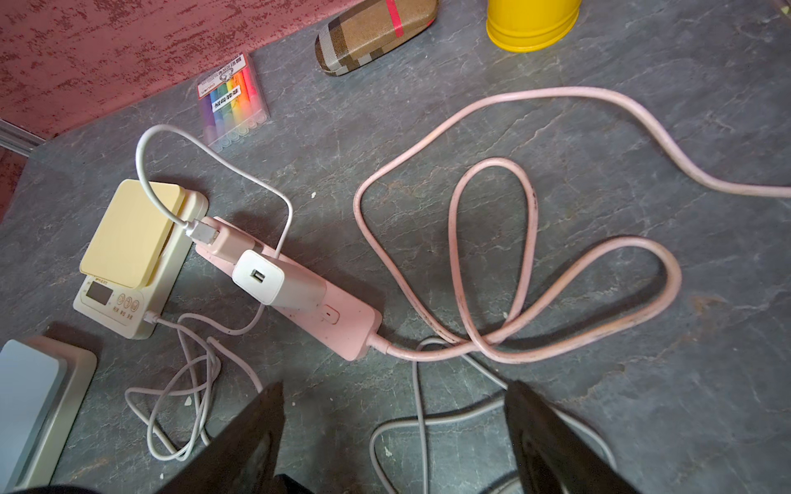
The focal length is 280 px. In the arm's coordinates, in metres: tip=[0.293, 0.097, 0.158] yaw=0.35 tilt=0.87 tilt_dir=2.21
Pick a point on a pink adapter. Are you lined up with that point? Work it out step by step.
Pink adapter: at (223, 239)
Spot straight below the gripper: (449, 374)
Gap right in the image ≈ -0.180 m
Gap up in the image ≈ 0.100 m
Image right, in the arm's axes = (cos(yaw), sin(yaw)) = (cos(0.35), sin(0.35)) = (0.939, 0.343)
Image up, in the arm's axes = (-sin(yaw), cos(yaw)) = (-0.343, 0.939)
Move = gap right * image right + gap up * image up = -0.180 * (0.939, 0.343) + 0.100 * (-0.343, 0.939) = (-0.203, 0.032) m
Goal = tip + move = (0.293, 0.097) + (-0.203, 0.032) = (0.090, 0.129) m
Distance to move = sqrt((-0.203)^2 + 0.032^2) = 0.206 m
Lined up (within 0.02 m)? 0.206 >= 0.02, so no
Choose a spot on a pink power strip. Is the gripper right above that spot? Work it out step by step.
Pink power strip: at (342, 318)
Spot straight below the gripper: (449, 374)
Gap right in the image ≈ -0.084 m
Gap up in the image ≈ 0.040 m
Image right, in the arm's axes = (cos(yaw), sin(yaw)) = (cos(0.35), sin(0.35)) = (0.939, 0.343)
Image up, in the arm's axes = (-sin(yaw), cos(yaw)) = (-0.343, 0.939)
Move = gap right * image right + gap up * image up = -0.084 * (0.939, 0.343) + 0.040 * (-0.343, 0.939) = (-0.093, 0.009) m
Goal = tip + move = (0.293, 0.097) + (-0.093, 0.009) = (0.200, 0.106) m
Distance to move = sqrt((-0.093)^2 + 0.009^2) = 0.093 m
Lined up (within 0.02 m)? 0.093 >= 0.02, so no
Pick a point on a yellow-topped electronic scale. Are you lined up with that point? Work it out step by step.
Yellow-topped electronic scale: at (128, 252)
Spot straight below the gripper: (449, 374)
Gap right in the image ≈ -0.371 m
Gap up in the image ≈ 0.118 m
Image right, in the arm's axes = (cos(yaw), sin(yaw)) = (cos(0.35), sin(0.35)) = (0.939, 0.343)
Image up, in the arm's axes = (-sin(yaw), cos(yaw)) = (-0.343, 0.939)
Move = gap right * image right + gap up * image up = -0.371 * (0.939, 0.343) + 0.118 * (-0.343, 0.939) = (-0.389, -0.016) m
Goal = tip + move = (0.293, 0.097) + (-0.389, -0.016) = (-0.096, 0.081) m
Distance to move = sqrt((-0.389)^2 + (-0.016)^2) = 0.389 m
Lined up (within 0.02 m)? 0.389 >= 0.02, so no
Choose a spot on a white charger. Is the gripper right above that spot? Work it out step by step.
White charger: at (260, 276)
Spot straight below the gripper: (449, 374)
Gap right in the image ≈ -0.122 m
Gap up in the image ≈ 0.063 m
Image right, in the arm's axes = (cos(yaw), sin(yaw)) = (cos(0.35), sin(0.35)) = (0.939, 0.343)
Image up, in the arm's axes = (-sin(yaw), cos(yaw)) = (-0.343, 0.939)
Move = gap right * image right + gap up * image up = -0.122 * (0.939, 0.343) + 0.063 * (-0.343, 0.939) = (-0.136, 0.017) m
Goal = tip + move = (0.293, 0.097) + (-0.136, 0.017) = (0.157, 0.114) m
Distance to move = sqrt((-0.136)^2 + 0.017^2) = 0.137 m
Lined up (within 0.02 m)? 0.137 >= 0.02, so no
